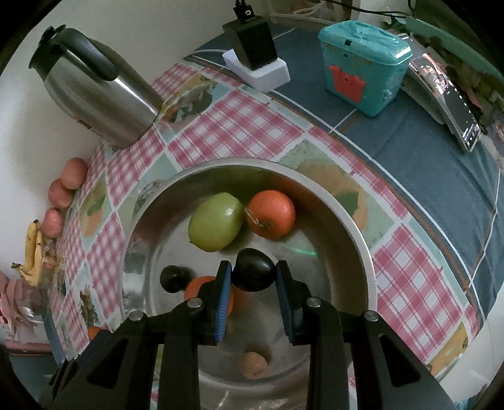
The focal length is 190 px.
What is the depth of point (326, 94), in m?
0.18
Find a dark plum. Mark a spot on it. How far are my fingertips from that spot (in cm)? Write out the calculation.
Where the fingertips would meet: at (252, 269), depth ≈ 12.9 cm
Dark plum: at (254, 273), depth ≈ 11.3 cm
Forward = object depth - fingertip depth = 11.3 - 12.9 = -1.6 cm
Right of the fingertips ≈ 0.1 cm
Down from the fingertips ≈ -0.2 cm
Straight-line distance = √(forward² + right² + down²) = √((-1.6)² + 0.1² + (-0.2)²) = 1.6 cm
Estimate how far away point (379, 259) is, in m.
0.13
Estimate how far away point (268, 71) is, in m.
0.18
